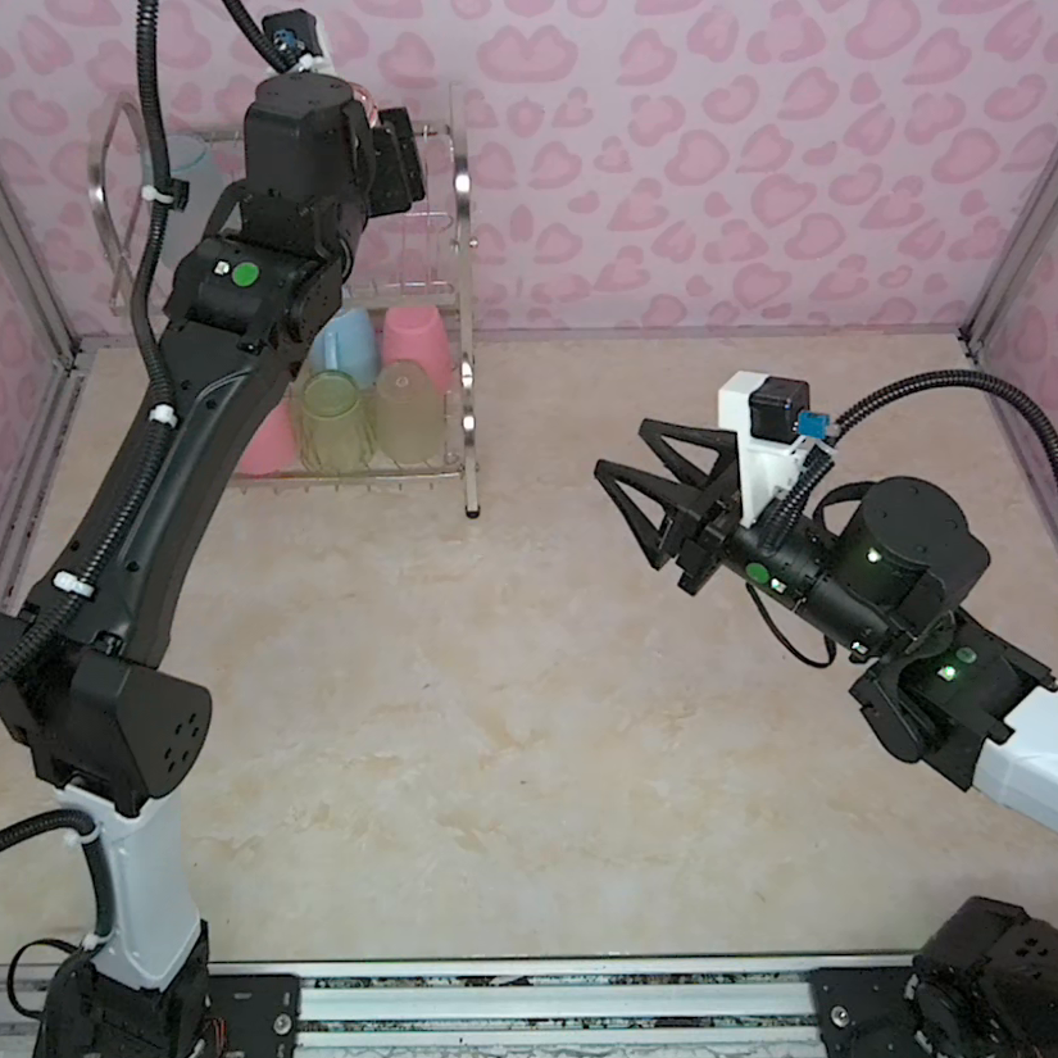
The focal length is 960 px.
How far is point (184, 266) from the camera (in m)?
0.547
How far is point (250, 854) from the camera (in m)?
0.834
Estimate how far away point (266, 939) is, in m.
0.798
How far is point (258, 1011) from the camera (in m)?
0.753
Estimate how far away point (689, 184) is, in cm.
109.9
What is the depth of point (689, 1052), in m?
0.738
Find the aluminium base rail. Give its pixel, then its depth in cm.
(450, 1038), 75.1 cm
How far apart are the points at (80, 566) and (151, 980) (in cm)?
32.4
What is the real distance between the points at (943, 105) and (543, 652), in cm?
71.7
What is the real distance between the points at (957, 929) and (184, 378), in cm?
64.9
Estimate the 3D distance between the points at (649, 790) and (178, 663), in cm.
47.1
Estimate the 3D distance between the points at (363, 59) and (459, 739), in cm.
68.0
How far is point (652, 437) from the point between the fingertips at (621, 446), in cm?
2.8
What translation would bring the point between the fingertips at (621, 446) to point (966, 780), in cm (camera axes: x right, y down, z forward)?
17.5, 18.5, -13.1
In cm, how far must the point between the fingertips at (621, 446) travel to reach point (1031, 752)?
29.8
